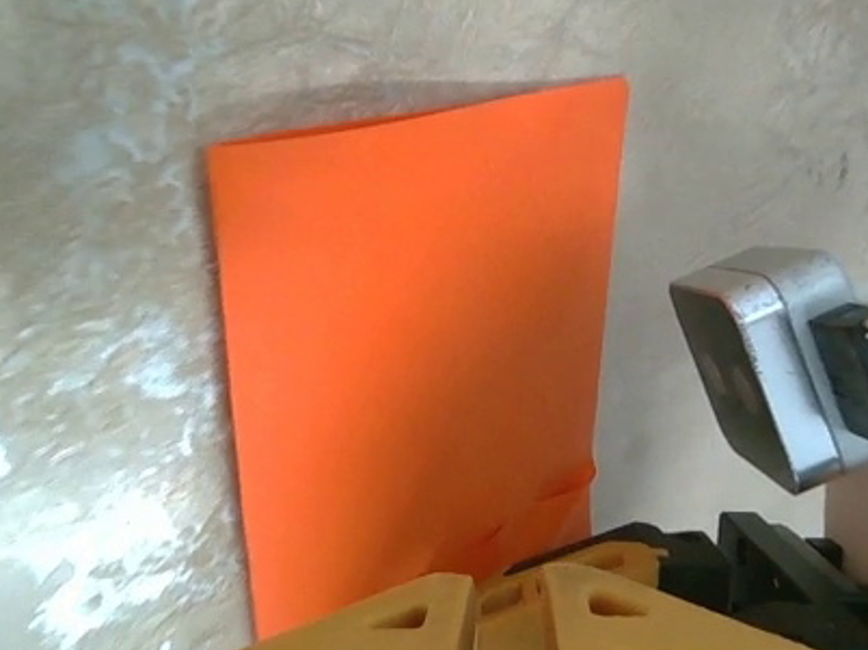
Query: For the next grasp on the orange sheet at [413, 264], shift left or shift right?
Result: Left.
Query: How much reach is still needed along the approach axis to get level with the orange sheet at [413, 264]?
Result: About 6.9 centimetres.
